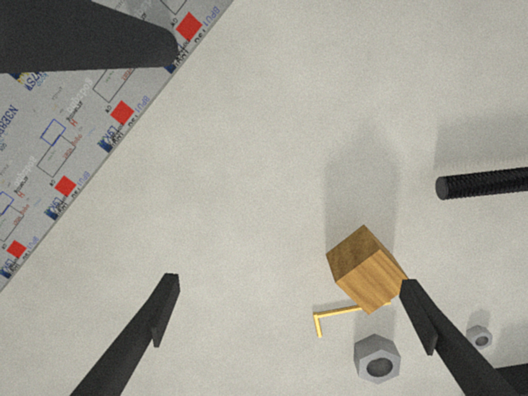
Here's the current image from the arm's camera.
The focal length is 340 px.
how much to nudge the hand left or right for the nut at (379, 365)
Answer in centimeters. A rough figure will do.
Approximately 8 centimeters right.

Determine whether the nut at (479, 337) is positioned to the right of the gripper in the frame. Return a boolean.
true

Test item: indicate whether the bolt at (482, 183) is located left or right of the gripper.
Right!

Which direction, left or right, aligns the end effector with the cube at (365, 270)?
Should be right.

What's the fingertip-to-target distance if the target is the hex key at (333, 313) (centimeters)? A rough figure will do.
It's 12 centimeters.

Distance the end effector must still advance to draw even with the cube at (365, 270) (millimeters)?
About 49 millimeters along the axis.

